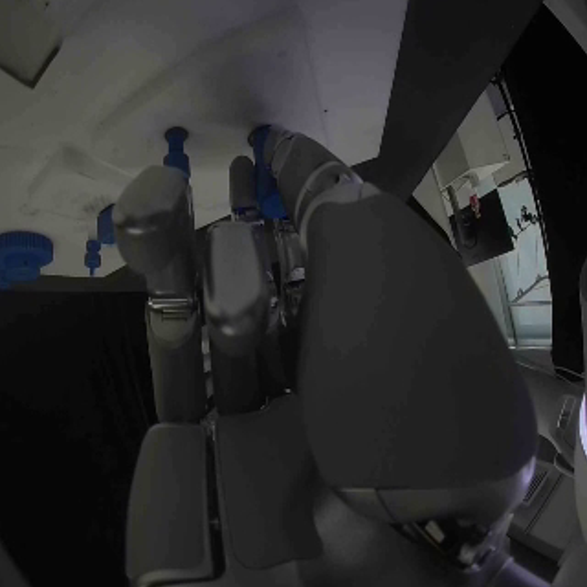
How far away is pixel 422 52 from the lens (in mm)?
93

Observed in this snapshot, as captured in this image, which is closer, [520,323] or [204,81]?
[204,81]

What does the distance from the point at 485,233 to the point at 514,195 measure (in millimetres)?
1490

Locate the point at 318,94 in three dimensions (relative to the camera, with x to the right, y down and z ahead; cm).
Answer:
(1.1, -8.4, 11.3)

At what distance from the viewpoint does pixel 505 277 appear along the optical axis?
2.44 metres

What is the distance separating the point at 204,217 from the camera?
0.761 feet

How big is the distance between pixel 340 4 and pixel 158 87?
7.8 cm

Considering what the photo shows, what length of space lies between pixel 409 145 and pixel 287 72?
0.575 feet

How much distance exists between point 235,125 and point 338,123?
72 mm

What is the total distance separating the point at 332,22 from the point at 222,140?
75 millimetres

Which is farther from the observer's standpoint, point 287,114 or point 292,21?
point 287,114

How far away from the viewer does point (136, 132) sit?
0.316 ft

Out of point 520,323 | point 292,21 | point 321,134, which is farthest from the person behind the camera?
point 520,323

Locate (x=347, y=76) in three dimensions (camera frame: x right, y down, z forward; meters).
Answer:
(0.026, -0.090, 0.105)

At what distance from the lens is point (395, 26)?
7.7 centimetres

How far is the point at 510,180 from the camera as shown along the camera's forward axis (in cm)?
181.9

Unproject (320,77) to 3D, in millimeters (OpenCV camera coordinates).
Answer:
(11, -85, 102)

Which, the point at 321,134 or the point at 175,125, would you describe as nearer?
the point at 175,125

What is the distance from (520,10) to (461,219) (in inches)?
64.96

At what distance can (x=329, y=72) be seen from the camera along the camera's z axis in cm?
10.0

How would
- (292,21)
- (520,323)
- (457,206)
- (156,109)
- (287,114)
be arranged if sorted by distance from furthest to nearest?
(520,323), (457,206), (287,114), (156,109), (292,21)

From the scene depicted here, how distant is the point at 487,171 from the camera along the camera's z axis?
1.16 metres

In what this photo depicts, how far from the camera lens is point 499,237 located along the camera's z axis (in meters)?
1.16
